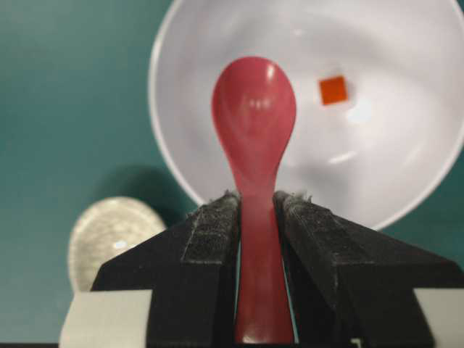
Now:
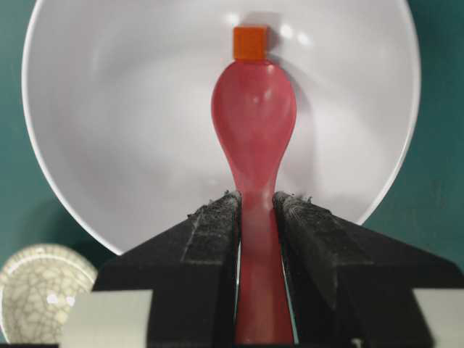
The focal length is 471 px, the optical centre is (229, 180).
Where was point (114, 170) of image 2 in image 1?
[200, 140]
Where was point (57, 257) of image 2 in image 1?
[131, 211]
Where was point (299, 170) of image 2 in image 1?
[350, 170]
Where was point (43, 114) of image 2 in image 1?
[161, 80]
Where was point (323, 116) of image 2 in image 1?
[378, 127]
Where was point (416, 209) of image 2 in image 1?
[444, 225]
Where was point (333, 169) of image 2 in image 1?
[381, 171]
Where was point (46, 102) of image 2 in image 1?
[164, 71]
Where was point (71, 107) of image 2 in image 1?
[179, 81]
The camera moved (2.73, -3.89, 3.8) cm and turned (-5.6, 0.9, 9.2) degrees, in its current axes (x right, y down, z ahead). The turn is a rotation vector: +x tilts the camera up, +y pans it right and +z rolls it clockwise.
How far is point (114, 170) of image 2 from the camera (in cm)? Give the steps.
Same point in image 1: (200, 140)
Lens distortion: small
With the camera's turn undone = (200, 140) rotated by (5.6, -0.9, -9.2) degrees = (182, 99)
Shift in y = 99 − 170 = -71 px
Pixels from centre = 99 − 180 = -81 px
Depth = (focal length × move down − pixels from centre × move ahead) ÷ shift = (471 × (-3.89) − (-81) × 3.8) ÷ (-71) = (-1832.19 − (-307.8)) ÷ (-71) = -1524.39 ÷ (-71) = 21.5 cm
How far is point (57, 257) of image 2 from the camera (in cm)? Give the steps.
Same point in image 1: (131, 211)
Lens distortion: small
With the camera's turn undone = (131, 211) rotated by (5.6, -0.9, -9.2) degrees = (126, 181)
Shift in y = 181 − 257 = -76 px
Pixels from centre = 181 − 180 = 1 px
Depth = (focal length × move down − pixels from centre × move ahead) ÷ shift = (471 × (-3.89) − 1 × 3.8) ÷ (-76) = (-1832.19 − 3.8) ÷ (-76) = -1835.99 ÷ (-76) = 24.2 cm
